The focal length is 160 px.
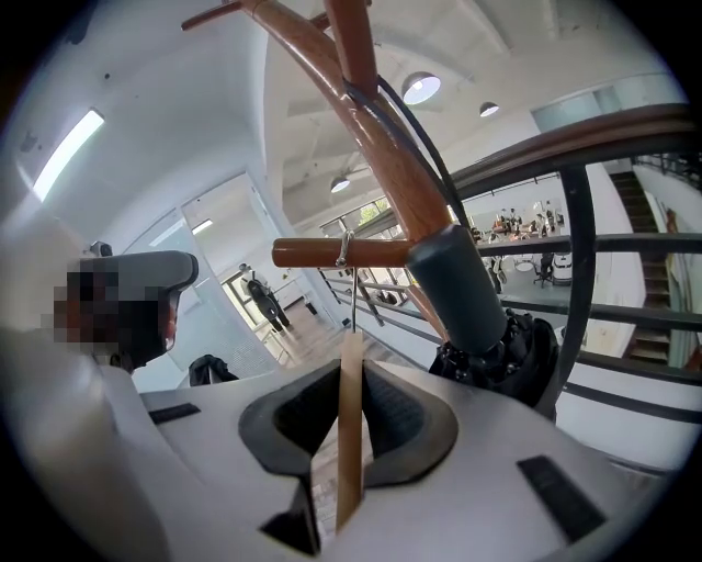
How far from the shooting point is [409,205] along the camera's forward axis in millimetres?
95

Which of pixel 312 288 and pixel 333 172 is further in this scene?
pixel 333 172

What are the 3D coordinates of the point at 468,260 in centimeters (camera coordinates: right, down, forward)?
(6.3, -1.0, 7.9)

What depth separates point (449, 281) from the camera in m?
0.083

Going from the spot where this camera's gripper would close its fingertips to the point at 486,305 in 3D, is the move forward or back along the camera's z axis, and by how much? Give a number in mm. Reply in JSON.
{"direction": "back", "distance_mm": 26}

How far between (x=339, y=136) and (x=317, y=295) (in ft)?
12.875

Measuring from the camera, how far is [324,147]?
11.362ft

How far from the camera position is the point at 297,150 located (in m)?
3.081

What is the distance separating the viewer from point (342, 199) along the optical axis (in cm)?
491.9

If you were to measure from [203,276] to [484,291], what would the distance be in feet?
7.652

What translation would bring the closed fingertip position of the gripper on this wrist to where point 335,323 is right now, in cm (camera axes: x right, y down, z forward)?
(-24.2, 54.3, 211.5)

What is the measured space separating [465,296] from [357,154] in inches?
233.36

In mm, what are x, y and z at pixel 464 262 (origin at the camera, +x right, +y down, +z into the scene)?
(60, -9, 79)

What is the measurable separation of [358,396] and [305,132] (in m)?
4.100

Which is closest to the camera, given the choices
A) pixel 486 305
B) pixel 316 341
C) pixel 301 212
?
pixel 486 305

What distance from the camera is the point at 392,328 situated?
1.415m

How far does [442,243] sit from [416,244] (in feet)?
0.059

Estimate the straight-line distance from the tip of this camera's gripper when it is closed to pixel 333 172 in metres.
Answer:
5.698

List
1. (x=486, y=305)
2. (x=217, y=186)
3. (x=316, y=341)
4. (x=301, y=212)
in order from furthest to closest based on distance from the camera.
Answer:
(x=301, y=212), (x=316, y=341), (x=217, y=186), (x=486, y=305)

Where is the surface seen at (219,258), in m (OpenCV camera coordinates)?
(-3.307, -0.529, 3.453)

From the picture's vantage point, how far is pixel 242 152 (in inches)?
62.23

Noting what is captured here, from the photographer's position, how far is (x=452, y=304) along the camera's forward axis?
87 mm

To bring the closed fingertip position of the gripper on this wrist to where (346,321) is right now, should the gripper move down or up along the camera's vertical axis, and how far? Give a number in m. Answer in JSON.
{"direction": "down", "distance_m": 0.513}

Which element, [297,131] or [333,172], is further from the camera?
[333,172]

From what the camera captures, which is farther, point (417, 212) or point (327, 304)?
point (327, 304)

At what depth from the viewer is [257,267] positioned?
379.6cm

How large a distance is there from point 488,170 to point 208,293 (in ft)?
7.870
